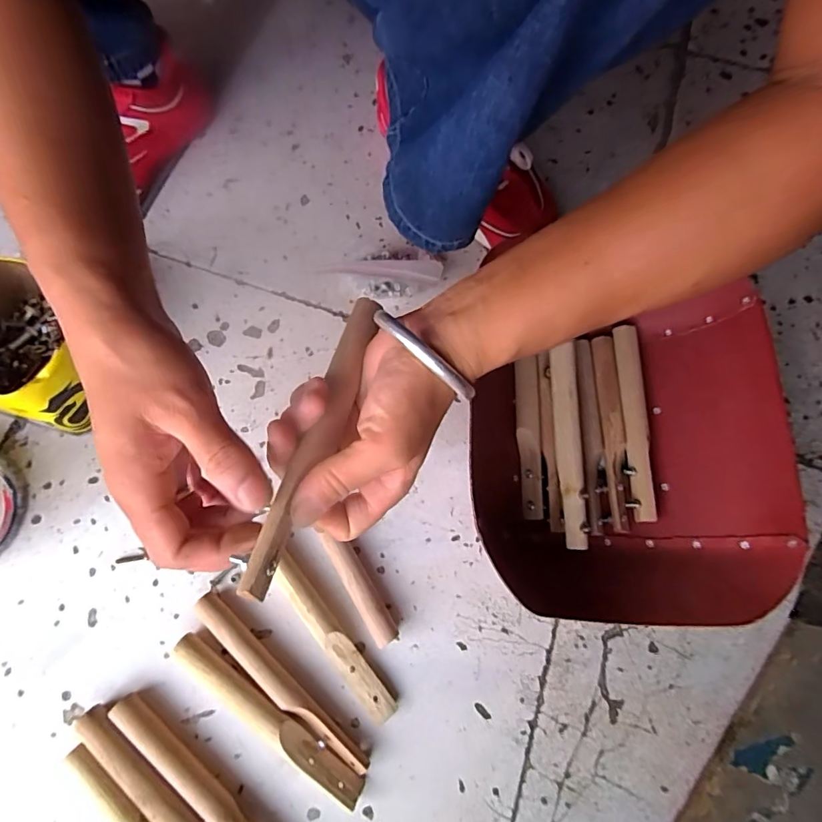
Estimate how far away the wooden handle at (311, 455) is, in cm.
24.9
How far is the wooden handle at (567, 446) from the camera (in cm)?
40.9
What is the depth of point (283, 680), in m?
0.36
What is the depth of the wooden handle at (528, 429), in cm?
41.3
